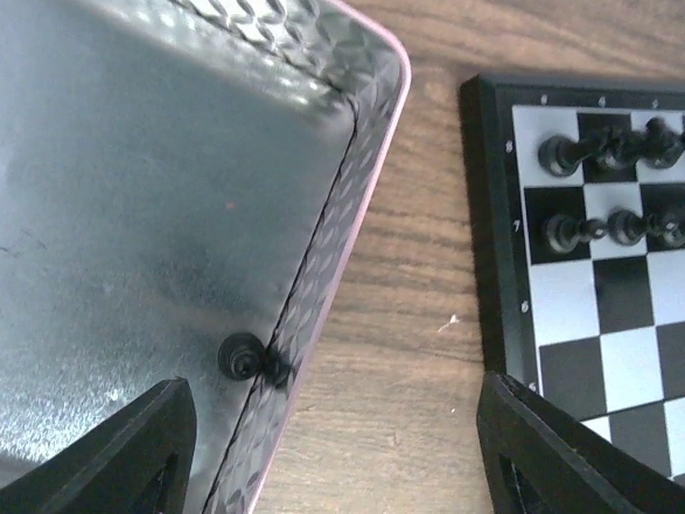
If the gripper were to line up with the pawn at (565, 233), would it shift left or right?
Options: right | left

right

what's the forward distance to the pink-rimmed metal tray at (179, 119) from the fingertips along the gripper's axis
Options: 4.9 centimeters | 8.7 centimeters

8.7 centimeters

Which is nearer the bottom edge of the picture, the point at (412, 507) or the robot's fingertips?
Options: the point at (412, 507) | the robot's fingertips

the point at (412, 507)

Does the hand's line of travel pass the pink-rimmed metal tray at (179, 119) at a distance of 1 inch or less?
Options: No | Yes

No

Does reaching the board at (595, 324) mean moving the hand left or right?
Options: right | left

right

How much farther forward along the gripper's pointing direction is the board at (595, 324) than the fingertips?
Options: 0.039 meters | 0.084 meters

0.084 meters

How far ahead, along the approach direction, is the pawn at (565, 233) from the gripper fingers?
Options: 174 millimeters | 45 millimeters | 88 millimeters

88 millimeters

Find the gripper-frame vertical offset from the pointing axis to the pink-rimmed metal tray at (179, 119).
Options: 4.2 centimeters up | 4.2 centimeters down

4.2 centimeters up

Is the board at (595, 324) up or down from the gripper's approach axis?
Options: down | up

down

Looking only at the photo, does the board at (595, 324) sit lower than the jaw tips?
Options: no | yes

no

